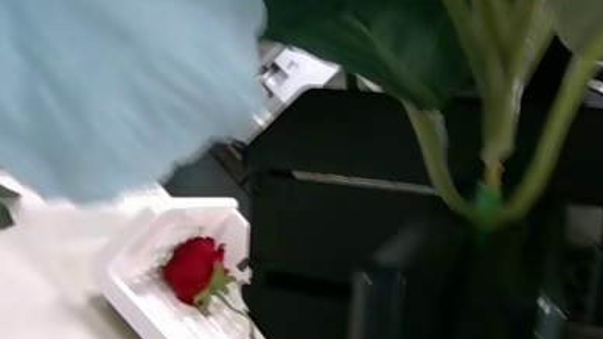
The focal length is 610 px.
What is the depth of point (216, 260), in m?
0.780
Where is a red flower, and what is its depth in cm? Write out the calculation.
Location: (191, 268)
Edge pixels: (172, 291), (215, 243)
Span in pixels = sqrt((215 - 172)**2 + (291 - 243)**2) = 64 px
Actual span ~ 7.9 cm
Distance = focal length * actual span / span in pixels = 610 * 7.9 / 64 = 75.3 cm
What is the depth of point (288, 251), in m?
0.127
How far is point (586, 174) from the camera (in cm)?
10.4
